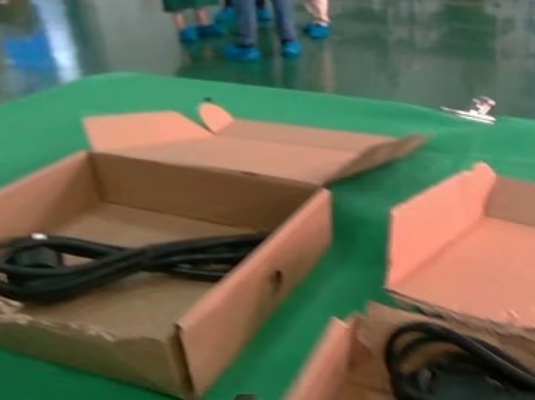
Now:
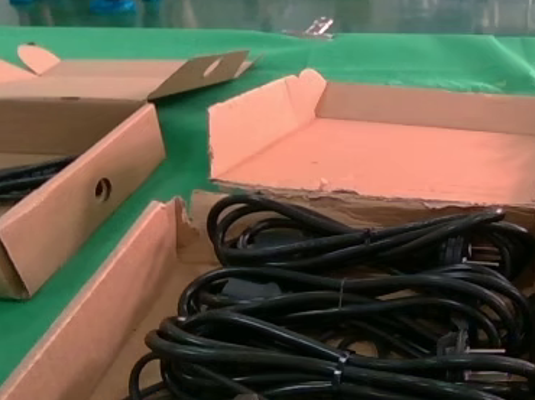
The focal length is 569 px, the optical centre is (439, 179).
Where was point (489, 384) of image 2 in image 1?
out of view
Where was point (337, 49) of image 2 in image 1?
[500, 135]
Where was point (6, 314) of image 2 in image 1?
out of view
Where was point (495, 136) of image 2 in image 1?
out of view
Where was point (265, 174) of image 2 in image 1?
[443, 289]
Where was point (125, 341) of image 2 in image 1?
out of view
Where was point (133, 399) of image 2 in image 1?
out of view
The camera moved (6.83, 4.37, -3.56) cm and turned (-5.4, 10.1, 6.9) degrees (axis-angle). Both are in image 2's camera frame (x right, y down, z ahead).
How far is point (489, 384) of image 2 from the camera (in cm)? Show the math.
Match in image 1: out of view, so can't triangulate
Estimated depth ≈ 25.6 cm
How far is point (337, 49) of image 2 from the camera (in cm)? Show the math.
Match in image 1: (500, 135)
Lens distortion: small
Corrected for the turn = (500, 135) rotated by (5.4, -10.1, -6.9) degrees = (391, 80)
Parallax in x = 391 − 337 = 54 px
Pixels from centre = 391 − 439 = -48 px
Depth = (focal length × move right − pixels from centre × move ahead) / parallax = (569 × 6.83 − (-48) × (-3.56)) / 54 = (3886.27 − 170.88) / 54 = 3715.39 / 54 = 68.8 cm
